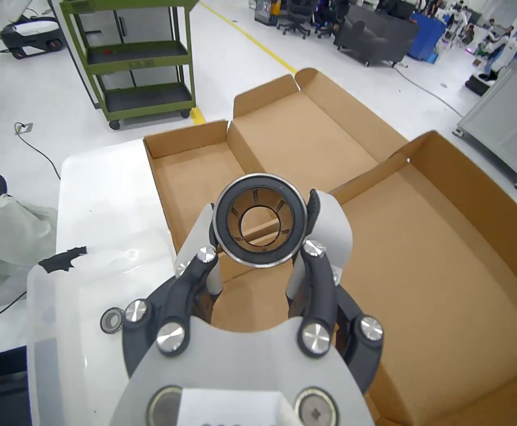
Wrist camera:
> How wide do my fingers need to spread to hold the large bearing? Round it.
Best guess: 5cm.
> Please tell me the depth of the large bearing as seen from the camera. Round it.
It's 11cm away.
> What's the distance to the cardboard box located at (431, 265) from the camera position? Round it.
The cardboard box located at (431, 265) sits about 24cm away.
